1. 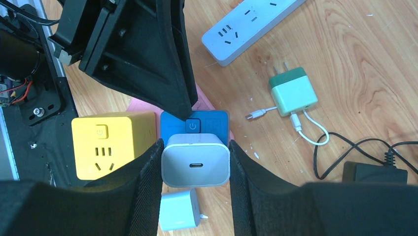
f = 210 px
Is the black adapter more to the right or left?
Right.

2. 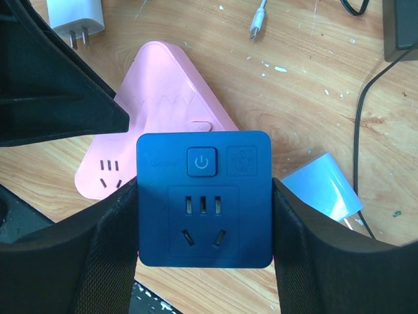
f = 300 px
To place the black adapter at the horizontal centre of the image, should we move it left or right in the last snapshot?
Left.

